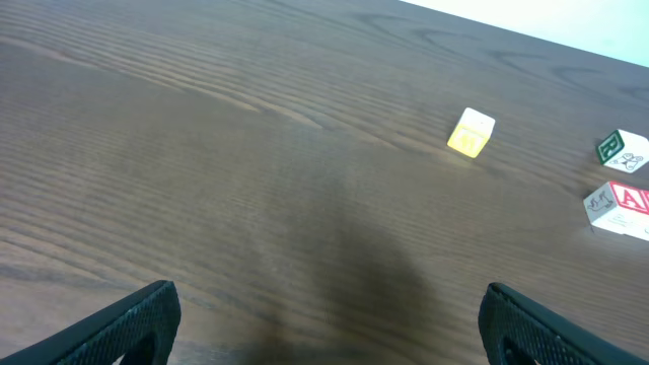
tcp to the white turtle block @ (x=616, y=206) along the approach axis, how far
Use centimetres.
The white turtle block @ (x=616, y=206) is 17 centimetres ahead.

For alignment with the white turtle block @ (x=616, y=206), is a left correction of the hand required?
no

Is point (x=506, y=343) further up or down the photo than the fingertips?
Point (x=506, y=343) is further down in the photo.

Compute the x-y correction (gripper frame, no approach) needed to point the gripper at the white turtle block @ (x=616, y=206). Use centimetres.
The sideways and vertical offset from the gripper's axis to the white turtle block @ (x=616, y=206) is 24 centimetres to the right and 6 centimetres down.

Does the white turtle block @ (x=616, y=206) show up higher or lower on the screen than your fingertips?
In the image, the white turtle block @ (x=616, y=206) appears higher than the fingertips.

